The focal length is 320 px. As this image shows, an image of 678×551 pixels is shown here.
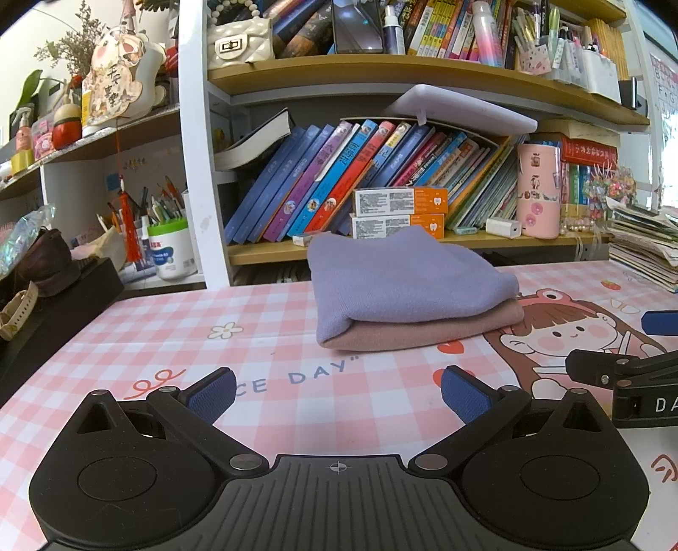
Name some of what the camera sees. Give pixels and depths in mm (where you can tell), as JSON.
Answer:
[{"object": "pink checked table mat", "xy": [263, 352], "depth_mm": 284}, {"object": "bookshelf", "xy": [282, 252], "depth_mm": 465}, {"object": "folded lilac cloth", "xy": [403, 280], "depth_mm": 280}, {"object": "black box", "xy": [55, 305]}, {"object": "folded dusty-pink cloth", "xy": [424, 333], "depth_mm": 263}]

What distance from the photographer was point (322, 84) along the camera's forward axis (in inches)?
18.12

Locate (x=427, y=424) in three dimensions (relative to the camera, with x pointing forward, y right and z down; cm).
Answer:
(18.6, 5.6, 8.5)

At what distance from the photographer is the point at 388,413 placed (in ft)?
0.66

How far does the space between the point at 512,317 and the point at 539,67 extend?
47.2 centimetres

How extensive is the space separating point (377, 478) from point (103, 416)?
77mm

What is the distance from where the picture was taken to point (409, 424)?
7.44 inches

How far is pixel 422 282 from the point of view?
0.939 ft

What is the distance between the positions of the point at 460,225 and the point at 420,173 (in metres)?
0.12

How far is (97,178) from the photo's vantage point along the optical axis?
1.968 ft

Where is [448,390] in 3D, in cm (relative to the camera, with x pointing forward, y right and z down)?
(13.1, 4.9, 4.3)

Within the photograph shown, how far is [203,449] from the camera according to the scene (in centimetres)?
6.3

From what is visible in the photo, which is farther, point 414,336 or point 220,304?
point 220,304

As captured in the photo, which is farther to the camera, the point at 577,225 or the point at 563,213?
the point at 563,213

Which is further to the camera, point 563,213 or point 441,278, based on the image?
point 563,213

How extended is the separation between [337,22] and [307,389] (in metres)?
0.51

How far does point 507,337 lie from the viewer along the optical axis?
272 mm

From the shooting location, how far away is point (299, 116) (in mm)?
535
